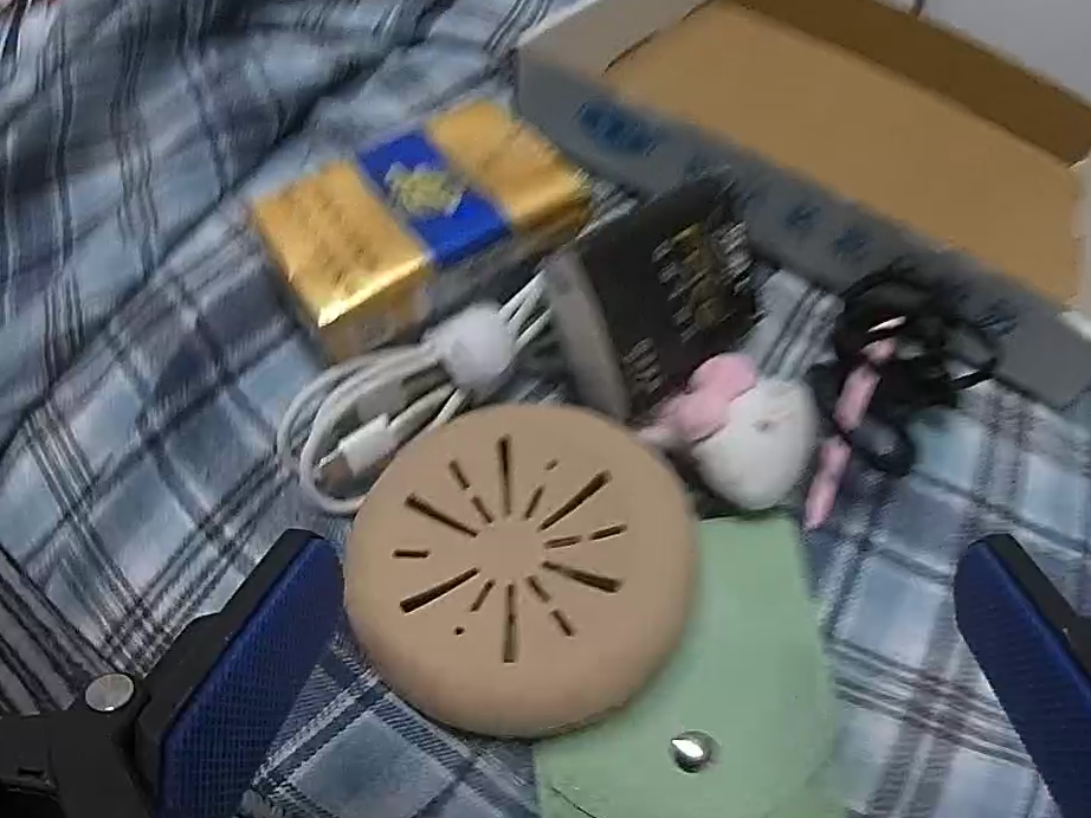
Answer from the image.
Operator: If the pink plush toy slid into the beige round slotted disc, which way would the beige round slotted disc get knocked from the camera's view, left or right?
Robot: left
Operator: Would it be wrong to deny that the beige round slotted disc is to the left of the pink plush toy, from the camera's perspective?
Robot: yes
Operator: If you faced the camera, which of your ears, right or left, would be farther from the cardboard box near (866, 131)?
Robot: right
